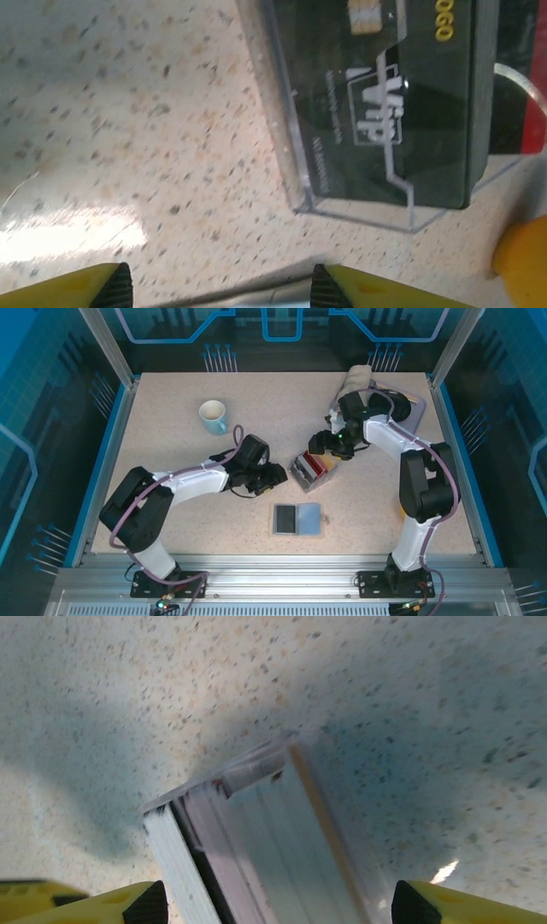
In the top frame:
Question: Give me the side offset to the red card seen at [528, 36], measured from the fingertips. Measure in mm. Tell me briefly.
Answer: 96 mm to the right, roughly.

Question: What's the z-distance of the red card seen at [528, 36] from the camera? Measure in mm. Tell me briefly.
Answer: I'd say 130 mm.

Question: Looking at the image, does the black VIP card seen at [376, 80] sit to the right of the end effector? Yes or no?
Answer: Yes.

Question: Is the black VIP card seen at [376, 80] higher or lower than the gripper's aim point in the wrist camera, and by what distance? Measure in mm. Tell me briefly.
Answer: Should be 29 mm up.

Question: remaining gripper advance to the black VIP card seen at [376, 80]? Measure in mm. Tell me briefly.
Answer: 55 mm ahead.

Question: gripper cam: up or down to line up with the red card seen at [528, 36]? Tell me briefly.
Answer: The gripper should go up.

